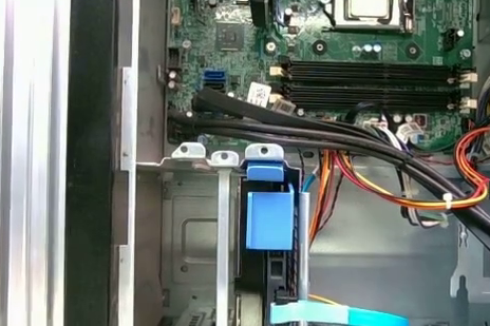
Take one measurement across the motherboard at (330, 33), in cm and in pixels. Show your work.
Physical span ≈ 24.4 cm
Endpoints: (169, 31), (472, 36)
Apparent span = √((472 − 169)² + (36 − 31)²) = 303 px
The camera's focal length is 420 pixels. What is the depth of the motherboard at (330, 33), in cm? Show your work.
Depth = focal length × physical span ÷ apparent span = 420 × 24.4 ÷ 303 = 33.8 cm
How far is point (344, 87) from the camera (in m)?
0.33
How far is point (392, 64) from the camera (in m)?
0.33
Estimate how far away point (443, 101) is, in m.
0.33
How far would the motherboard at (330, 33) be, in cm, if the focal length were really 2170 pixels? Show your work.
Depth = focal length × physical span ÷ apparent span = 2170 × 24.4 ÷ 303 = 174.7 cm
